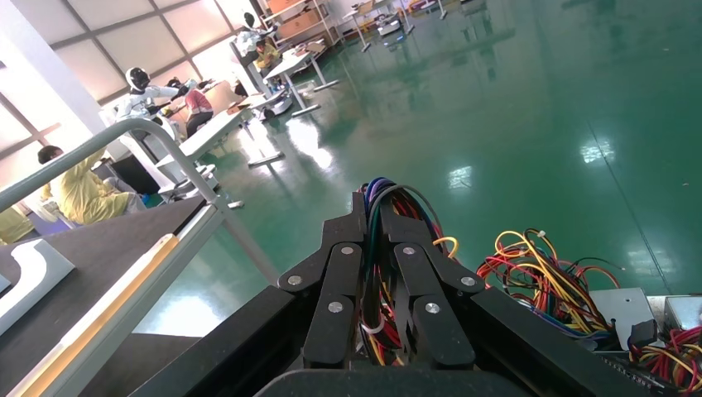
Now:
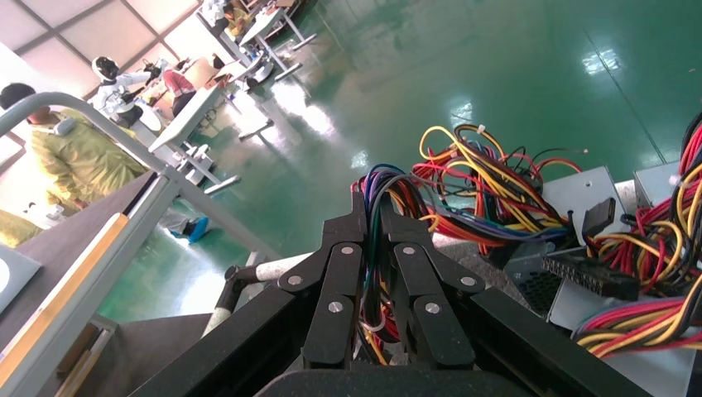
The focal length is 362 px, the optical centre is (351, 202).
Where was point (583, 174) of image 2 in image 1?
[623, 290]
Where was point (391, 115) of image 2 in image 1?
[402, 171]
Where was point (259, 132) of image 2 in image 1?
[269, 163]
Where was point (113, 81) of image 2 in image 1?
[142, 91]
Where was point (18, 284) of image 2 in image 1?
[51, 282]
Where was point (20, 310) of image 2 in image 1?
[57, 310]
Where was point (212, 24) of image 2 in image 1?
[243, 54]
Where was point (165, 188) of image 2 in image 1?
[212, 217]
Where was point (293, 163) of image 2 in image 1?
[298, 200]
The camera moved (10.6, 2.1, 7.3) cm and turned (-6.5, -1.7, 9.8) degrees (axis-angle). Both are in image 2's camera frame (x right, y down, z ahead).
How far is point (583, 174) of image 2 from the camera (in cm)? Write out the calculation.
Match in image 1: (623, 290)
Lens distortion: small
With the camera's turn undone = (623, 290) rotated by (6.5, 1.7, -9.8) degrees = (644, 201)
Disparity in x = 644 - 583 = 61 px
Pixels from centre = 644 - 351 = 293 px
Depth = (focal length × move right - pixels from centre × move ahead) / disparity = (362 × 10.6 - 293 × 7.3) / 61 = (3837.2 - 2138.9) / 61 = 1698.3 / 61 = 27.8 cm
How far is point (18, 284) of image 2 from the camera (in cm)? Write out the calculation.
Match in image 1: (51, 282)
Lens distortion: small
With the camera's turn undone = (51, 282) rotated by (6.5, 1.7, -9.8) degrees = (89, 285)
Disparity in x = 89 - 18 = 71 px
Pixels from centre = 89 - 351 = -262 px
Depth = (focal length × move right - pixels from centre × move ahead) / disparity = (362 × 10.6 - (-262) × 7.3) / 71 = (3837.2 - (-1912.6)) / 71 = 5749.8 / 71 = 81.0 cm
